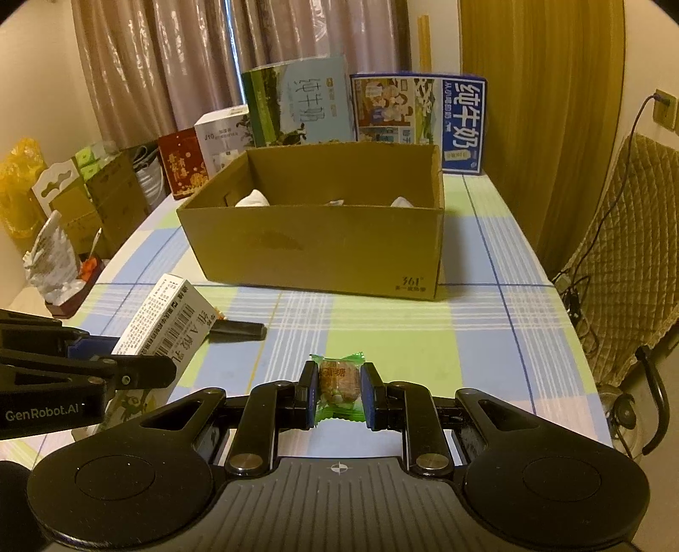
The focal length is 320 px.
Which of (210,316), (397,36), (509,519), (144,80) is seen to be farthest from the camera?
(144,80)

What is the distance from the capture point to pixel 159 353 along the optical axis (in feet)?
0.523

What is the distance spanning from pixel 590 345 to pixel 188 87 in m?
1.956

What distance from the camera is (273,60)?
1.180 m

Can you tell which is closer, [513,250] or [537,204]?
[513,250]

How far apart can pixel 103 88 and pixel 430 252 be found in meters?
2.100

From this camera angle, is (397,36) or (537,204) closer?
(537,204)

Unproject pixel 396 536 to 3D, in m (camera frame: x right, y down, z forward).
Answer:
(0.009, 0.038, 0.038)

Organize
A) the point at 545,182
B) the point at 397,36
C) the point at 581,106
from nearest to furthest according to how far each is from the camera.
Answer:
1. the point at 581,106
2. the point at 545,182
3. the point at 397,36

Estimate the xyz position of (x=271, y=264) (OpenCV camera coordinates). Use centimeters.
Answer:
(-8.8, -3.7, 40.0)

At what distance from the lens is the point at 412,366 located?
32.1 cm

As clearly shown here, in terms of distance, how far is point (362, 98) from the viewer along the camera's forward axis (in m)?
0.558

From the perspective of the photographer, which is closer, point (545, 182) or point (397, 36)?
point (545, 182)

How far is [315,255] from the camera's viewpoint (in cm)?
37.1

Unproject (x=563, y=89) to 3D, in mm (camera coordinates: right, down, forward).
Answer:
(556, -507, 515)

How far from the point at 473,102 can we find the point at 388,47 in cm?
94.0

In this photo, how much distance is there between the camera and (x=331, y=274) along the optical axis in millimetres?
389

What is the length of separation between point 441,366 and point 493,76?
663mm

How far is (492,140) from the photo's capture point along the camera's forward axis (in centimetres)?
65.4

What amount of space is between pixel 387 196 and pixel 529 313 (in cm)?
29.9

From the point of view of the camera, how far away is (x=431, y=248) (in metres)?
0.328

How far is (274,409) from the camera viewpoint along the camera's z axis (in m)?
0.079

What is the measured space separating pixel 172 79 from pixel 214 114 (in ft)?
3.561
